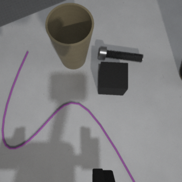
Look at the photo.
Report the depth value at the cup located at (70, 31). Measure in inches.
13.6 inches.
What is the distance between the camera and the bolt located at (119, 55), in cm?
37.4 centimetres.
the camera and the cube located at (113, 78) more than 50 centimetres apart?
Nope.
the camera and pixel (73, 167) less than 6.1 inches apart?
Nope.
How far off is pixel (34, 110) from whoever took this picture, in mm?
362 millimetres.
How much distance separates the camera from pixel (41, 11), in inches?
16.3 inches.
